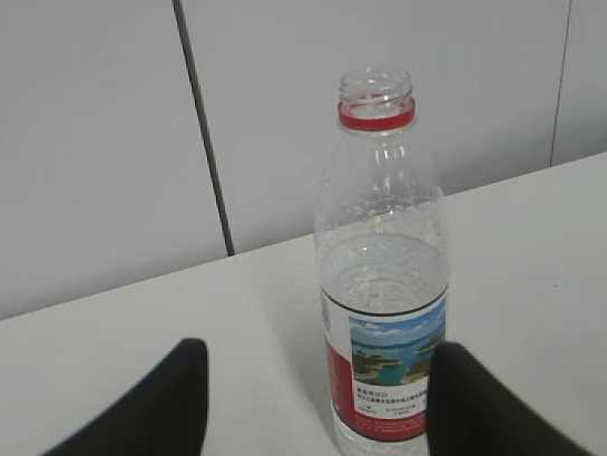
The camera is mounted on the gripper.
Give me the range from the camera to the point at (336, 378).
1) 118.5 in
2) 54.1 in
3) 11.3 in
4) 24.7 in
3
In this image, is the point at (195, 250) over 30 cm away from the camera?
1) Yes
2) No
1
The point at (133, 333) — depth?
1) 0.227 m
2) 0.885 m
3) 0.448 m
3
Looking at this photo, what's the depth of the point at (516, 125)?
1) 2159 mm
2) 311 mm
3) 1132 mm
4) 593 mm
4
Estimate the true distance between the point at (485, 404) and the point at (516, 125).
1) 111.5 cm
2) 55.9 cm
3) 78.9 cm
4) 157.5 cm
2
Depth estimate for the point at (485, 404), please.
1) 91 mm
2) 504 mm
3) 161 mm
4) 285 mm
1
